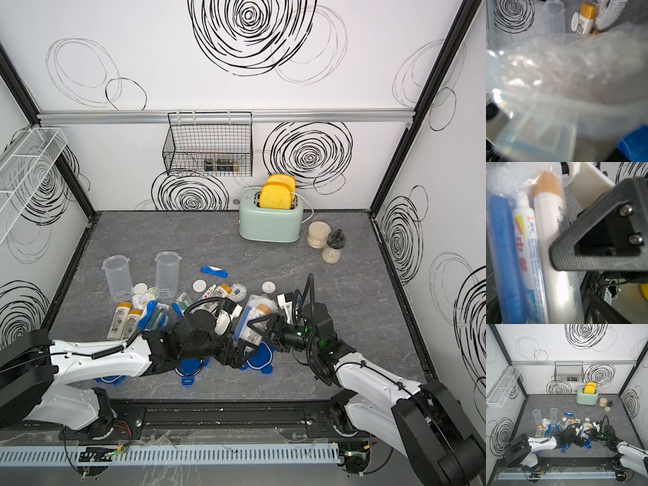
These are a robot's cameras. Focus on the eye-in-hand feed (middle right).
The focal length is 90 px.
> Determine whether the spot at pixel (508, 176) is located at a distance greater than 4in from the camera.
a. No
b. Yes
a.
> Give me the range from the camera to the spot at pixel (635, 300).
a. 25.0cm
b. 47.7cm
b.
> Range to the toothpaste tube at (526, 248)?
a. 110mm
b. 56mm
b.
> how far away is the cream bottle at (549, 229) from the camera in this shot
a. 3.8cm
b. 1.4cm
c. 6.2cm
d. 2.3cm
c.
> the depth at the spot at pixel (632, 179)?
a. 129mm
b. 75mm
b.
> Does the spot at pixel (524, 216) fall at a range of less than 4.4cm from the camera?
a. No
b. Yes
a.
